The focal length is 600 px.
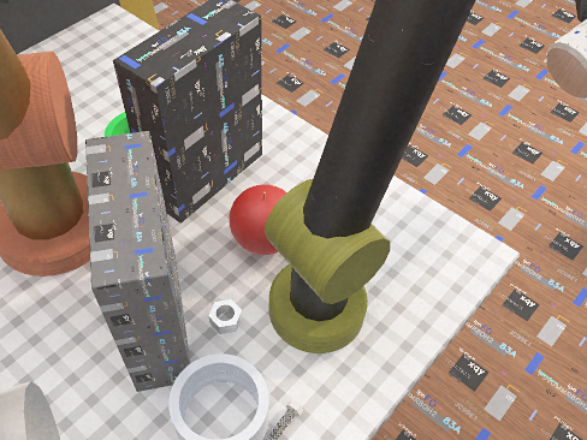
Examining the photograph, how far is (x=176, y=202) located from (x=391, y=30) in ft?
1.273

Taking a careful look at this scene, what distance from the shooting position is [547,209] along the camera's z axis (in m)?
1.755

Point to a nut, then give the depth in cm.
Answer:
[225, 308], 66.9 cm

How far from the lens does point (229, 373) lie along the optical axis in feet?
1.985

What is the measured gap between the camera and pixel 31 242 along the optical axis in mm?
682

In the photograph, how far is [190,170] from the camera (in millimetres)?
706

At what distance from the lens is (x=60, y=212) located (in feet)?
2.189

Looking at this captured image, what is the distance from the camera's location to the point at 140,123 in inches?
25.64

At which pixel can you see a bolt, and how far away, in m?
(280, 426), 0.587 m

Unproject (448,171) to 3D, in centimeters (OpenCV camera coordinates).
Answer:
(46.3, -14.5, 183.4)

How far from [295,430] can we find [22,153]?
14.95 inches

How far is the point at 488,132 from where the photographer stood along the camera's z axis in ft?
6.378

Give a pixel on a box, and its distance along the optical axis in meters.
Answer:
[135, 259], 0.469 meters

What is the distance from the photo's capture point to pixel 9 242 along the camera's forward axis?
2.234ft

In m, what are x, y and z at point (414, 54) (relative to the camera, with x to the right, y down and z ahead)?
(0.081, -0.111, 0.413)
